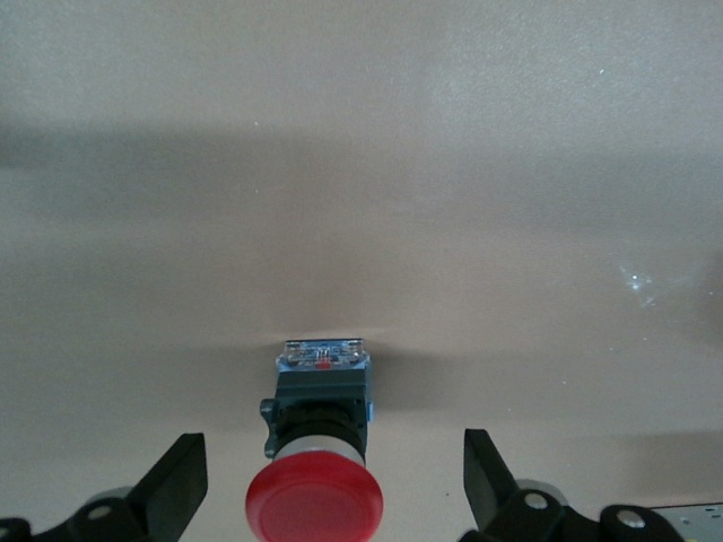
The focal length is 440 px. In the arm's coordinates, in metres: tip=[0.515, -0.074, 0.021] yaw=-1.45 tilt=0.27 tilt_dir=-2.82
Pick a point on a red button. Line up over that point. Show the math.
Red button: pixel (315, 497)
Where the gripper would land: (337, 389)
Offset right in the picture ≈ -0.005 m
Offset up in the picture ≈ 0.018 m (as if seen from straight overhead; perspective puts the point's pixel below the landing spot)
Picture right, in the arm's axes = (cos(yaw), sin(yaw)) = (cos(-1.45), sin(-1.45)) = (0.121, -0.993)
Picture up, in the arm's axes = (-sin(yaw), cos(yaw)) = (0.993, 0.121)
Move = offset right × picture right + offset up × picture up = -0.005 × (0.121, -0.993) + 0.018 × (0.993, 0.121) = (0.017, 0.007) m
Goal = tip + move = (0.515, -0.074) + (0.017, 0.007) = (0.532, -0.067) m
Length of the move = √(0.017² + 0.007²) = 0.018 m
Already lined up (within 0.02 m)? 0.018 < 0.02, so yes
